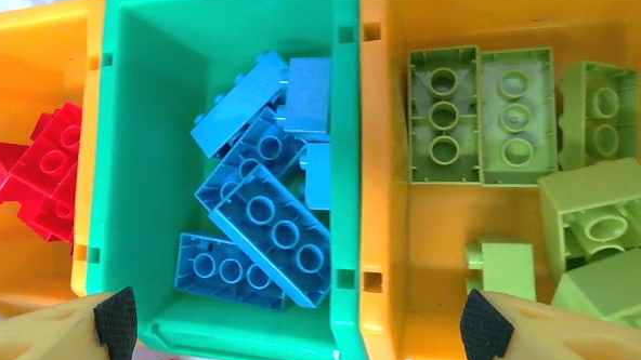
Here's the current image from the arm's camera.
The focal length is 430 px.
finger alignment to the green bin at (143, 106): Left: 75 mm, up: 1 mm
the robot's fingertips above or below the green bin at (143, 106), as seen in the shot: Below
